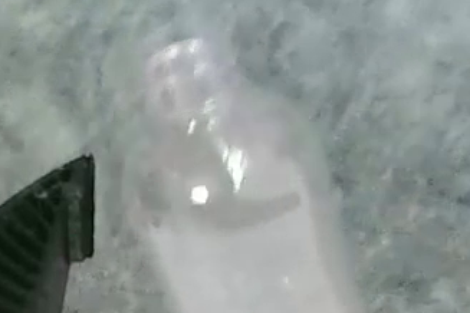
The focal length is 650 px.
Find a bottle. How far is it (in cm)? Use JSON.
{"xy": [232, 208], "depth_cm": 16.8}
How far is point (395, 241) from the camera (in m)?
0.169
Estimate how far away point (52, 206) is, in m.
0.118
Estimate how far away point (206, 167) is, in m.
0.164
